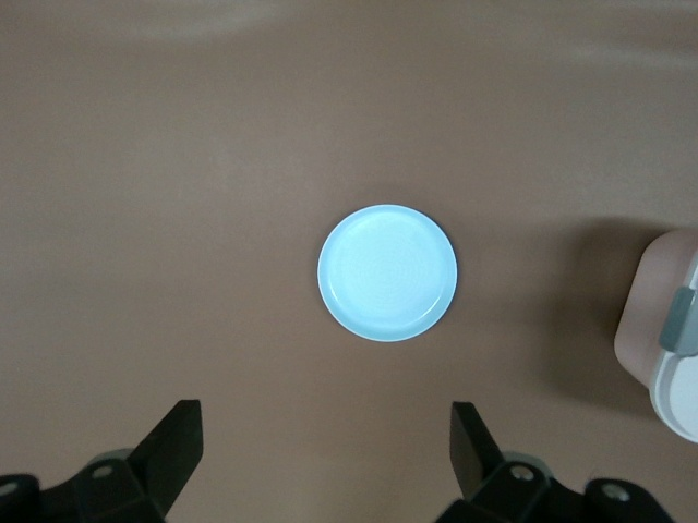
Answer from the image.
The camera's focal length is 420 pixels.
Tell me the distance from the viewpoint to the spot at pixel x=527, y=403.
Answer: 59.3 centimeters
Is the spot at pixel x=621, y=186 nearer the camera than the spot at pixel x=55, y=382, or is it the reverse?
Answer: The spot at pixel x=621, y=186
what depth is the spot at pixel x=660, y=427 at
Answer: 57.9 centimeters
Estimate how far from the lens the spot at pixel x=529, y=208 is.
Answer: 55.6 centimeters
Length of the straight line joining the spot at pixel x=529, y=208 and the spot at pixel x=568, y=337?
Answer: 18.5 centimeters
